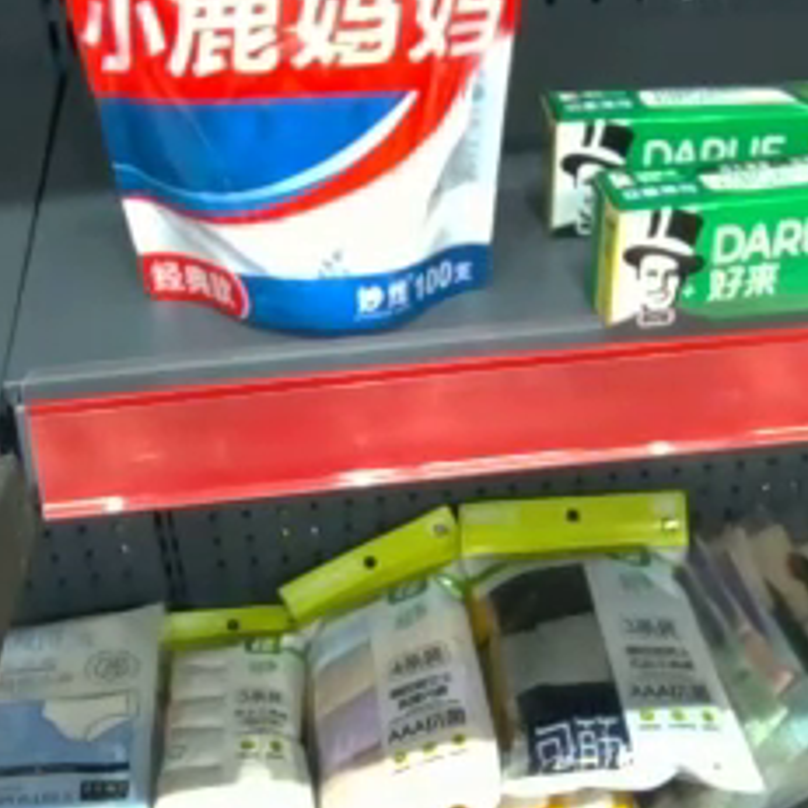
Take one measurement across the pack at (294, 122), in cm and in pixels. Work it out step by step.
Physical span ≈ 12.9 cm
Endpoints: (103, 122), (501, 122)
Span in pixels = 501 − 103 = 398 px
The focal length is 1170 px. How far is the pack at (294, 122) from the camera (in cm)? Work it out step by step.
Depth = focal length × physical span / span in pixels = 1170 × 12.9 / 398 = 37.9 cm
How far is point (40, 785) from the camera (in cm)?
71.8
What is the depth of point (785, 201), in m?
0.38
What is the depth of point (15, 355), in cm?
40.2
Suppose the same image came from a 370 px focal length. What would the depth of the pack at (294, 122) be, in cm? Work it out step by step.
Depth = focal length × physical span / span in pixels = 370 × 12.9 / 398 = 12.0 cm
